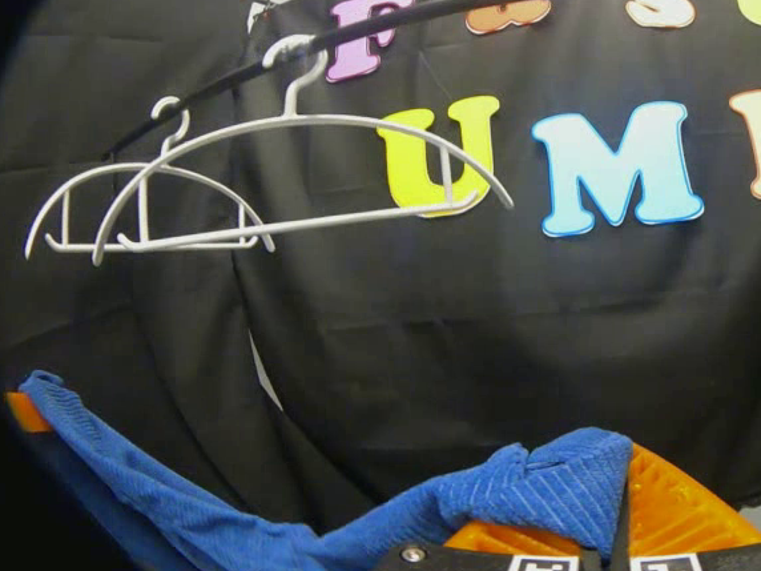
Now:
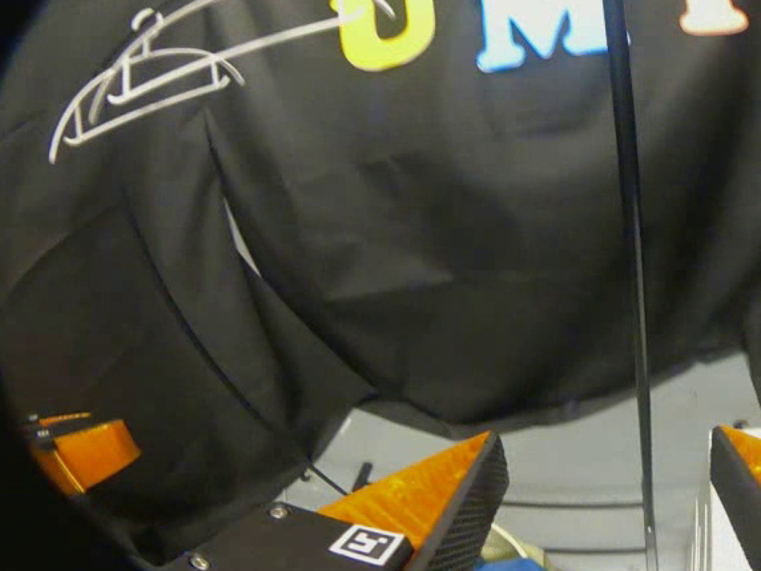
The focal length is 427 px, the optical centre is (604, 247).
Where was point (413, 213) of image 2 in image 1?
[463, 379]
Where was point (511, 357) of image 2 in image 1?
hidden
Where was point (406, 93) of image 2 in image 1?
[462, 253]
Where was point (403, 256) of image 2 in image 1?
[449, 421]
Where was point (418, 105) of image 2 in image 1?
[475, 268]
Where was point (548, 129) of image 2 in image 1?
[615, 299]
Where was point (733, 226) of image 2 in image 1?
out of view
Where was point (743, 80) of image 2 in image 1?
out of view
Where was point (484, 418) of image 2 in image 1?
hidden
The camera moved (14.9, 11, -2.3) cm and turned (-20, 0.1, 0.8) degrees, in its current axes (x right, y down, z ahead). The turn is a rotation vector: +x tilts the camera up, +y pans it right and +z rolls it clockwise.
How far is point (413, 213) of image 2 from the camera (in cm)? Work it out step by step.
In image 1: (463, 379)
Lens distortion: too large to triangulate
Depth by eye ≈ 96.0 cm
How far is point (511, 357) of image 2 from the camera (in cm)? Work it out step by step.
In image 1: hidden, so can't triangulate
Depth by eye ≈ 113.0 cm
